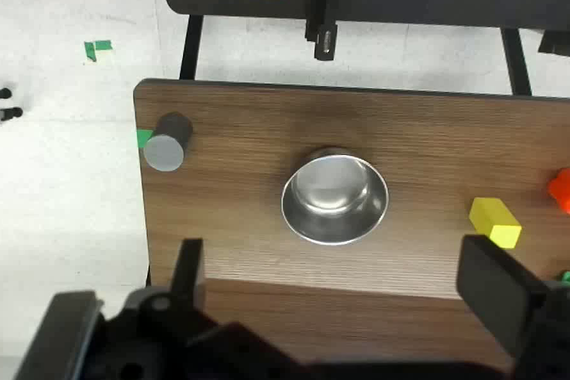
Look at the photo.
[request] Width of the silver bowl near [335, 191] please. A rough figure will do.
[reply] Approximately 11 cm.
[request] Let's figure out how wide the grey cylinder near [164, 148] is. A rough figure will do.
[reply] Approximately 4 cm.
